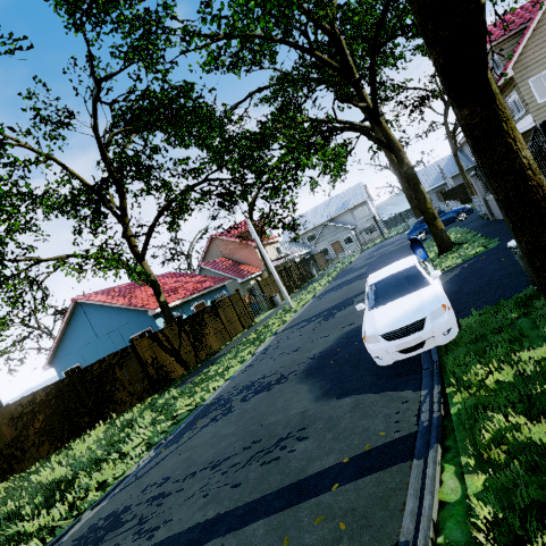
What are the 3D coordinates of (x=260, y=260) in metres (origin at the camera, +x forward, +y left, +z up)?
(40.85, 1.22, 1.39)

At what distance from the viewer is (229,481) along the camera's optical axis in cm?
563

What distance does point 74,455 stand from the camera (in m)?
12.2

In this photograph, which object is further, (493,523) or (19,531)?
(19,531)

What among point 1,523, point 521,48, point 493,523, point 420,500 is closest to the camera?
point 493,523

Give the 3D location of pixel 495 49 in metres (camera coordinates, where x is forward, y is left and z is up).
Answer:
(18.77, -12.33, 12.36)

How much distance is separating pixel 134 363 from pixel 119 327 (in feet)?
34.3

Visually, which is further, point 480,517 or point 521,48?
point 521,48

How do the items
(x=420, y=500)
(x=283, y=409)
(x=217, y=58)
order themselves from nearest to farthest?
(x=420, y=500)
(x=283, y=409)
(x=217, y=58)

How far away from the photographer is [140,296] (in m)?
26.6

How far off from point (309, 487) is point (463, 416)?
204 cm

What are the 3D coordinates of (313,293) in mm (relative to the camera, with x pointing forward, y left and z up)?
(25553, -2986, -1453)

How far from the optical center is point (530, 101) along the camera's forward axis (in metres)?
18.2

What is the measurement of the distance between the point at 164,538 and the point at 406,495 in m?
3.45

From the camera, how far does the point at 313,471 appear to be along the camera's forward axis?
4.71 metres

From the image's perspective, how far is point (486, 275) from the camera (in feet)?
28.6

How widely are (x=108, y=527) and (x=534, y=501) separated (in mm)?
6454

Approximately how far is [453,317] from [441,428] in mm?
2509

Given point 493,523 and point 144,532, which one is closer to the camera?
point 493,523

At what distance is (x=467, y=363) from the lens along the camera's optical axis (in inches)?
201

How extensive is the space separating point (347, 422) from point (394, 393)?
2.85 ft

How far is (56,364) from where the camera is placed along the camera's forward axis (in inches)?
1118

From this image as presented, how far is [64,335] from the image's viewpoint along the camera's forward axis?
2761cm
